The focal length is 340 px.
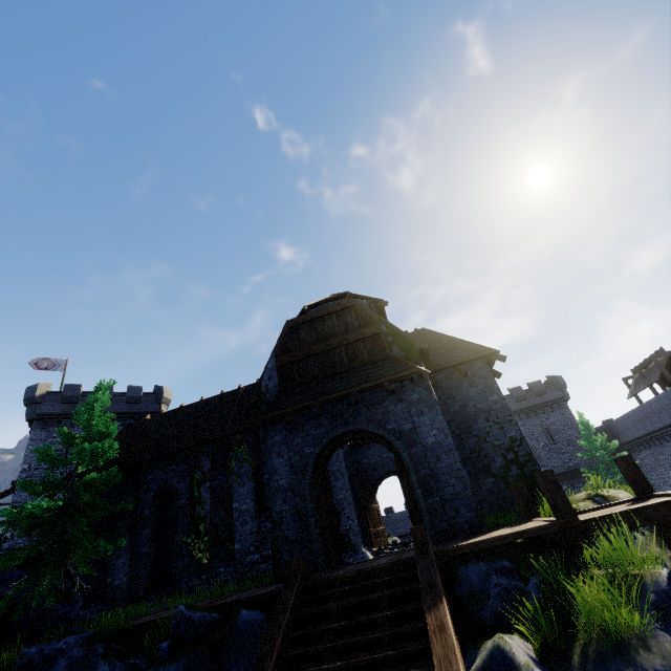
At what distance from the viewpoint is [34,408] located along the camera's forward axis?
29.6 m

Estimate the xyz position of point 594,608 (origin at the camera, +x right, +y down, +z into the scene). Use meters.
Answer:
(3.91, 4.11, 5.05)

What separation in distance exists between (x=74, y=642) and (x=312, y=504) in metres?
6.00

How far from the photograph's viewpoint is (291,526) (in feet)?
34.6

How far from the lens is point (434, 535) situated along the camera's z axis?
9297mm

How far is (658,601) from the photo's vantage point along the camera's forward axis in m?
4.82

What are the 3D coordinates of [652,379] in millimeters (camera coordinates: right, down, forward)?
(30545, 4191, 32312)

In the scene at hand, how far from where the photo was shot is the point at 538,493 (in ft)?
38.7

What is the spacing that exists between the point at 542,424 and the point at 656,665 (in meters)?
43.6

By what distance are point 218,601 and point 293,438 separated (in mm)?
4815

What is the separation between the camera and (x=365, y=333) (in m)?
13.1

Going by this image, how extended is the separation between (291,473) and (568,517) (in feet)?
25.5

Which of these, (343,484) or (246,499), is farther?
(343,484)

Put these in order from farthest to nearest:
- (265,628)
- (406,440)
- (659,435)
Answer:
1. (659,435)
2. (406,440)
3. (265,628)

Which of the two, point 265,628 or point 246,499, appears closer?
point 265,628

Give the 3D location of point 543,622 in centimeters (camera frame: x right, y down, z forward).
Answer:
(308, 425, 497)

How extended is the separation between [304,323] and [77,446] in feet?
36.7

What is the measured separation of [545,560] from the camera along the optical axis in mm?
6980

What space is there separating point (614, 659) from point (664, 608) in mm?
1225

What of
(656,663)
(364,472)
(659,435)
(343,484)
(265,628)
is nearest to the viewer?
(656,663)

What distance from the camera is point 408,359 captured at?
12141 mm

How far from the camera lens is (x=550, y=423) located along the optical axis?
41.1 m
